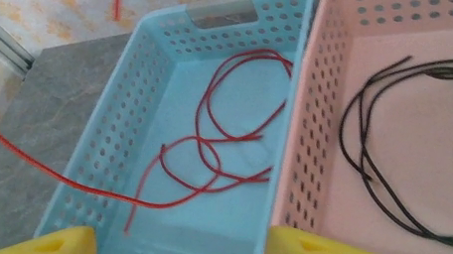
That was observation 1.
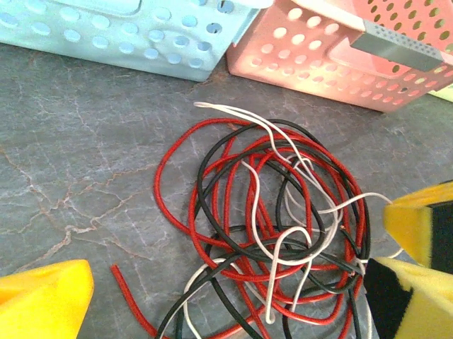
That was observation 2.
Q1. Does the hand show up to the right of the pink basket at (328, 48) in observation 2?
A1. no

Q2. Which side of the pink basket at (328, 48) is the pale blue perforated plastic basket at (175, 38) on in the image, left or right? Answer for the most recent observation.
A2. left

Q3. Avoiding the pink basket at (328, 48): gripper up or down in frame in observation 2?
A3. down

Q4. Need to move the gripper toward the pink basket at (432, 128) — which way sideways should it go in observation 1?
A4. right

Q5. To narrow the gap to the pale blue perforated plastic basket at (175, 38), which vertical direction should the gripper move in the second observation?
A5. up

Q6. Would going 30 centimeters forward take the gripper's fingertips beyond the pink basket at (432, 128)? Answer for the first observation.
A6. yes

